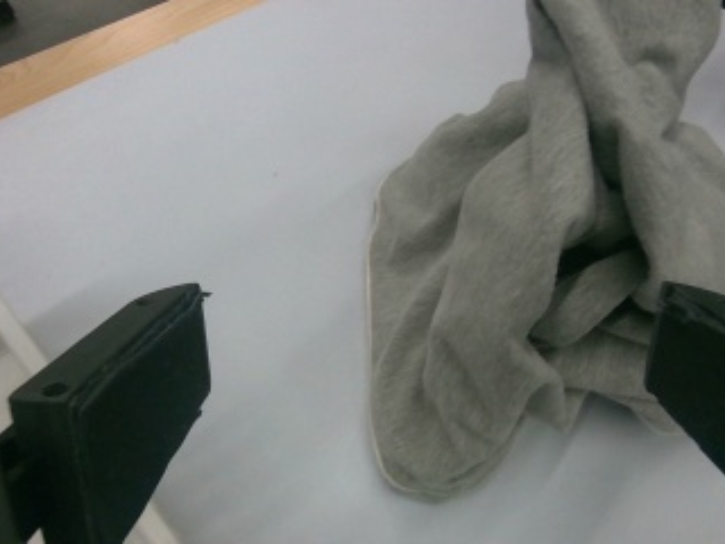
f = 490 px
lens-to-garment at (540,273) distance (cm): 14
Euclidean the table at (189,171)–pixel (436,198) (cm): 17
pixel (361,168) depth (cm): 32
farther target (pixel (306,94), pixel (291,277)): pixel (306,94)
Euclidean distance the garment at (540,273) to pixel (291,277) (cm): 16
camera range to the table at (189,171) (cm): 32
